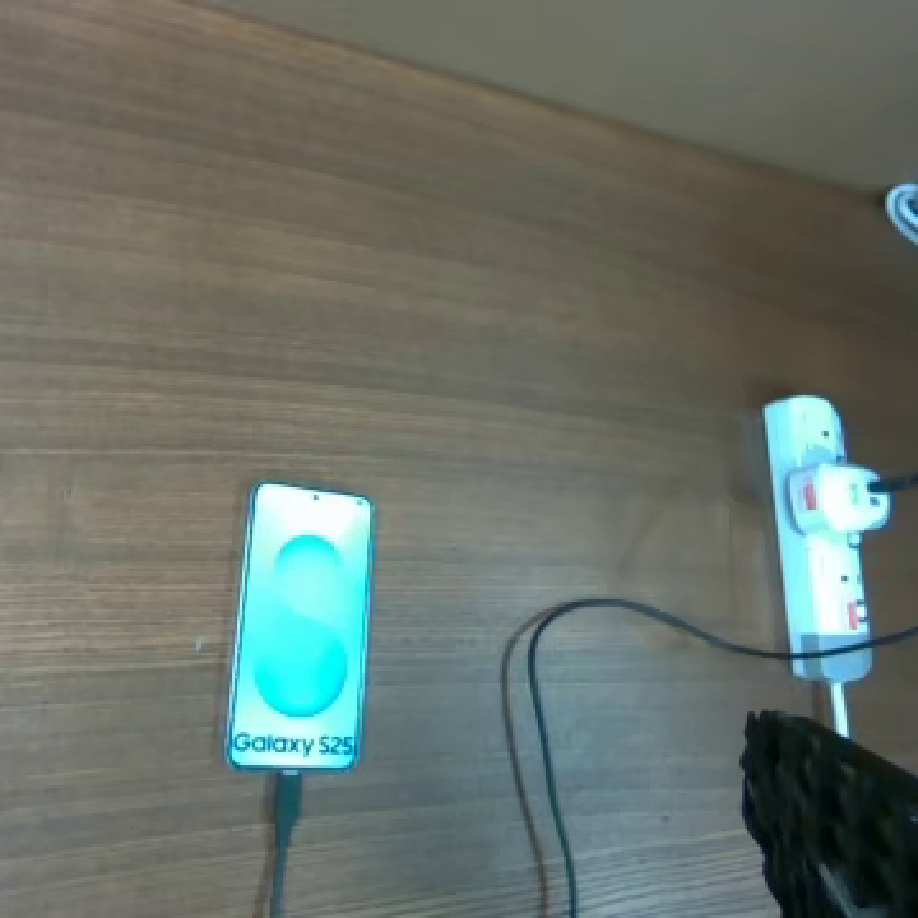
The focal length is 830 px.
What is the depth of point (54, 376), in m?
0.418
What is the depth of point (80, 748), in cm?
38.6
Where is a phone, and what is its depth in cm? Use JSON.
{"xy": [309, 539], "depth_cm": 44.7}
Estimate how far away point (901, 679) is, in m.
0.631
